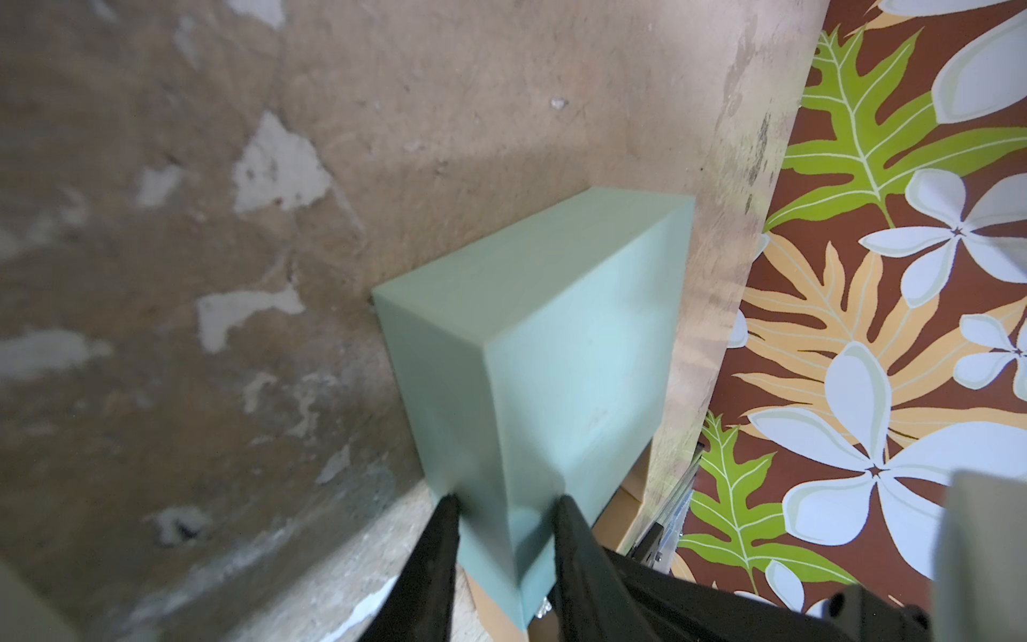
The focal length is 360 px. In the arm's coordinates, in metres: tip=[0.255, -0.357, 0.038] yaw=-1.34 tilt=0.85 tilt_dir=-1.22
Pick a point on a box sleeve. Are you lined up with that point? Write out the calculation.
Box sleeve: pixel (557, 334)
Where the gripper would land, going straight down: (509, 519)
Gap right in the picture ≈ 0.002 m
Gap up in the picture ≈ 0.053 m
Picture right, in the arm's axes = (cos(yaw), sin(yaw)) = (cos(-1.34), sin(-1.34)) = (0.229, -0.973)
Picture up, in the arm's axes = (-sin(yaw), cos(yaw)) = (0.973, 0.229)
Move = gap right × picture right + gap up × picture up = 0.002 × (0.229, -0.973) + 0.053 × (0.973, 0.229) = (0.052, 0.010) m
Goal = tip + move = (0.255, -0.357) + (0.052, 0.010) = (0.307, -0.347) m
Length of the move = √(0.052² + 0.010²) = 0.053 m
Lined up (within 0.02 m)? 0.053 ≥ 0.02, so no
